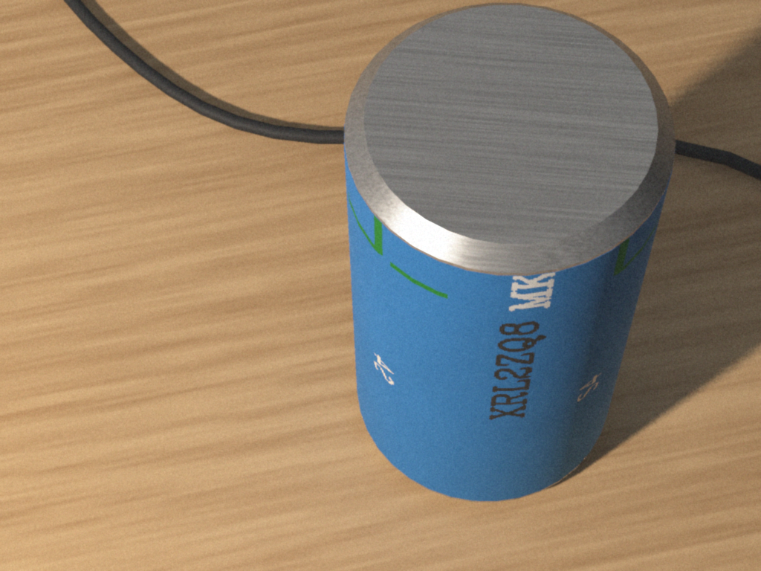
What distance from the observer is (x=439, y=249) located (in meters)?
0.30

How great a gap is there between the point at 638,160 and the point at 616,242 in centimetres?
1.7

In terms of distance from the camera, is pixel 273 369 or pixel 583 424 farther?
pixel 273 369

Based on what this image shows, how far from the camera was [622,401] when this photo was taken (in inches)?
16.34

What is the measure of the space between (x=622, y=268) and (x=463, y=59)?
0.05m

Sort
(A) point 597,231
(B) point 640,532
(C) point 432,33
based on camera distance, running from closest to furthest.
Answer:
(A) point 597,231 → (C) point 432,33 → (B) point 640,532

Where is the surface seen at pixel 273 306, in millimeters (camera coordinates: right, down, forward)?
(-29, 6, 431)

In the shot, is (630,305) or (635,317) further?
(635,317)

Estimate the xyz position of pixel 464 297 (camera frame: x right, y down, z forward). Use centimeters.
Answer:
(1.7, 0.2, 30.9)

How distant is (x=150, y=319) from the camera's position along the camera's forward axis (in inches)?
16.89

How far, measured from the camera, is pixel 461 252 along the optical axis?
0.980ft

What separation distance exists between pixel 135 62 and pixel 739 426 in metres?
0.20

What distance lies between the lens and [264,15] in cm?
48.1

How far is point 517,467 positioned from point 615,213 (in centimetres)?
9.8

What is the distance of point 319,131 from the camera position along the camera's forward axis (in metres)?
0.46

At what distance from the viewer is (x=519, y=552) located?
395 mm

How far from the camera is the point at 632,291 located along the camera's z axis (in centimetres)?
33.2

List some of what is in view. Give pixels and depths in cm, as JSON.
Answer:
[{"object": "can", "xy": [499, 241], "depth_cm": 29.7}]
